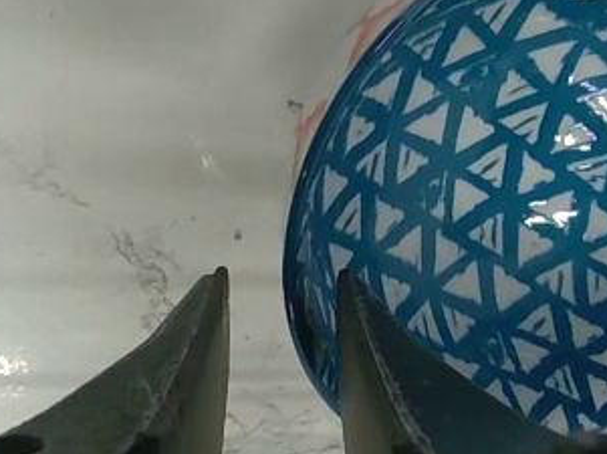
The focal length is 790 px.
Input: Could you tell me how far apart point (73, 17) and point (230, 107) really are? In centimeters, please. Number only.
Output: 4.0
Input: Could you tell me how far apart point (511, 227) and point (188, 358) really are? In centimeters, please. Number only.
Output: 12.1
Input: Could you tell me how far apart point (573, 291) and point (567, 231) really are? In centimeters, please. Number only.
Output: 1.5
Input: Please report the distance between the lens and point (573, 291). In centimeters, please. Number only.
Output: 20.0
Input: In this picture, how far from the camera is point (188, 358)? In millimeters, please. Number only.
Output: 104
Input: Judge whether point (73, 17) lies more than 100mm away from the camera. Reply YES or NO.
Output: YES.
